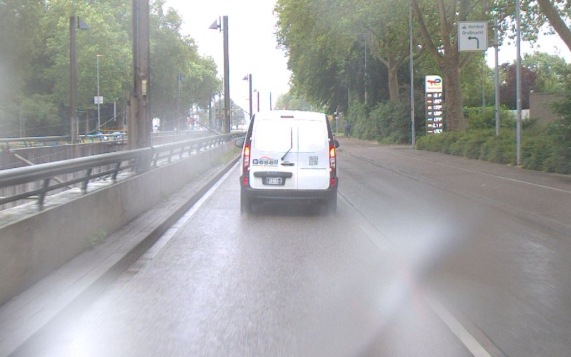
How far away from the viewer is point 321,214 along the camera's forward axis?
15.3m

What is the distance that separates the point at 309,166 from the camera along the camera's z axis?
49.3 ft

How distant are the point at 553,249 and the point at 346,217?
429 cm

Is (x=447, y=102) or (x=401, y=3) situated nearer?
(x=447, y=102)

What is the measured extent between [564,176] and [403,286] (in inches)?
646

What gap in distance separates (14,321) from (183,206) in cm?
926

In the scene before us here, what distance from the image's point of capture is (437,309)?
777 centimetres

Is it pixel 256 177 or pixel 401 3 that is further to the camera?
pixel 401 3

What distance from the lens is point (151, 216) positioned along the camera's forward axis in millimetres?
13846

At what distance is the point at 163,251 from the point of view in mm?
11047

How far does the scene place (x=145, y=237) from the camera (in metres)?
11.3

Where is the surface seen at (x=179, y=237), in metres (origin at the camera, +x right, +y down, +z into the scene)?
(-1.47, 0.78, 12.47)

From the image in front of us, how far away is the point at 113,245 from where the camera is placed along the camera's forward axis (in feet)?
33.5

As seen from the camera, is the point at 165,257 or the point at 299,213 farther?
the point at 299,213

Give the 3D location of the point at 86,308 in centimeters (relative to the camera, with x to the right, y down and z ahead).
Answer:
(-163, 101, 740)

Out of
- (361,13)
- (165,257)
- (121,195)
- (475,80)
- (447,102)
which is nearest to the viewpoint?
(165,257)

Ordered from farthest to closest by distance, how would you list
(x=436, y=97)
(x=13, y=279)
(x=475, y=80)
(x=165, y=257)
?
(x=475, y=80)
(x=436, y=97)
(x=165, y=257)
(x=13, y=279)

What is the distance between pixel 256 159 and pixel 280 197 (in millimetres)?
733

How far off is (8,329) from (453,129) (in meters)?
44.5

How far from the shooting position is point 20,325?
6.35 m

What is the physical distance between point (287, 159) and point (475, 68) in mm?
60188

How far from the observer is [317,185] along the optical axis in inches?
593

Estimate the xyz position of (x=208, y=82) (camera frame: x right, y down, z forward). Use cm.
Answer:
(-129, -153, 1489)
